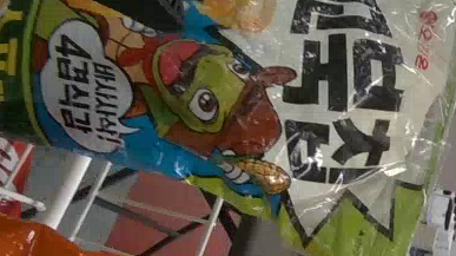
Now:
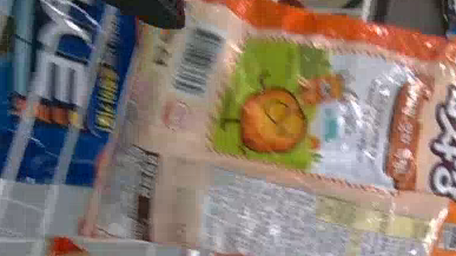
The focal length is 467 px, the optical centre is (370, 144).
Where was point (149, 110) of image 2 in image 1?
out of view
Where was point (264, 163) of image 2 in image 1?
out of view
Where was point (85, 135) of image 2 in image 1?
out of view
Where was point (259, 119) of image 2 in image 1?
out of view
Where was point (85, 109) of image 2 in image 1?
out of view
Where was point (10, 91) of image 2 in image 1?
out of view
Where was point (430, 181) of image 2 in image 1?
out of view
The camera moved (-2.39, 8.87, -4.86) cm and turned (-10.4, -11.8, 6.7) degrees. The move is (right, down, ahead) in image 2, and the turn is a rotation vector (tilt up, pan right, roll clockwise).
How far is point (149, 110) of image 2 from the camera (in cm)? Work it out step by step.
Same point in image 1: out of view, so can't triangulate
Estimated depth ~ 23.0 cm
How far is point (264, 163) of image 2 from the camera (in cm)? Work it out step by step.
Same point in image 1: out of view, so can't triangulate
Estimated depth ~ 22.6 cm
